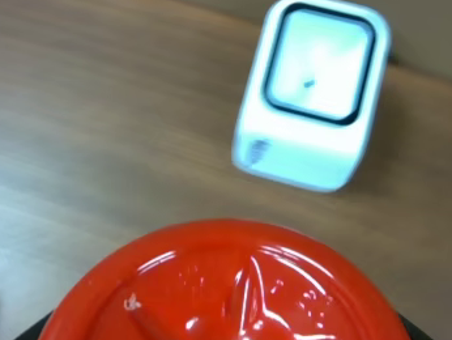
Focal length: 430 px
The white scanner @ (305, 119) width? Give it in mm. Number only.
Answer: 92
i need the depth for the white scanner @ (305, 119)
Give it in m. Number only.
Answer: 0.298
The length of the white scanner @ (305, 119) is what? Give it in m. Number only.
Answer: 0.143
